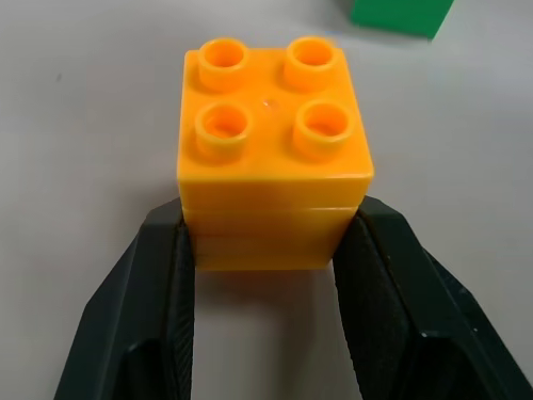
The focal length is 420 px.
Prompt: Jaw opening for the yellow-orange cube seen at x=273, y=157?
Options: 13 mm | 21 mm | 34 mm | 8 mm
Response: 34 mm

Prompt: how long the yellow-orange cube seen at x=273, y=157 is?
Options: 117 mm | 75 mm | 48 mm | 31 mm
Response: 48 mm

